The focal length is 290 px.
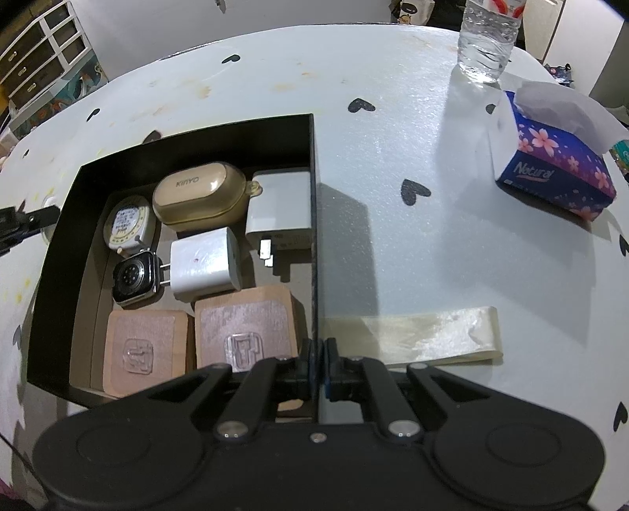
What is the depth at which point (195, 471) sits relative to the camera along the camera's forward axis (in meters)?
0.040

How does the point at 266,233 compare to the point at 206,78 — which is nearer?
the point at 266,233

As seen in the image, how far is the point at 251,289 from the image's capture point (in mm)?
172

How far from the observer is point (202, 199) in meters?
0.171

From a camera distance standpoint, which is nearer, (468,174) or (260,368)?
(260,368)

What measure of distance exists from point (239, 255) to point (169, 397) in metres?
0.132

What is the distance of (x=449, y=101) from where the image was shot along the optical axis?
253mm

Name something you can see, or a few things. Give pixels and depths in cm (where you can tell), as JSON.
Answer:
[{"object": "water bottle", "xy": [488, 43]}, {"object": "blue tissue pack", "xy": [554, 164], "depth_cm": 15.8}, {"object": "smartwatch", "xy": [133, 278], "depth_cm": 18.5}, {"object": "tan earbud case", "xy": [199, 197], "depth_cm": 17.0}, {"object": "black box", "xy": [313, 219]}, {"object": "round tape measure", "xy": [128, 225], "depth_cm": 19.7}]

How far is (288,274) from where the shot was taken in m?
0.191

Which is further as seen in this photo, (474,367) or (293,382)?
(474,367)

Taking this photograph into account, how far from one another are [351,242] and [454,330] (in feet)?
0.295

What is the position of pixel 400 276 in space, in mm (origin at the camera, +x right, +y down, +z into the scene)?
(52, 2, 187)

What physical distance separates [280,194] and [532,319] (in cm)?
19.7

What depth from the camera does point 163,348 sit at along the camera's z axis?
162 mm

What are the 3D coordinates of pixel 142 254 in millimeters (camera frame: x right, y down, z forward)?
(-136, -14, 193)

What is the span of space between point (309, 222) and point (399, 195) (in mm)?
81

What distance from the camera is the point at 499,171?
0.654ft

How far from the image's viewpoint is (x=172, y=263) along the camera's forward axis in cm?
17.0
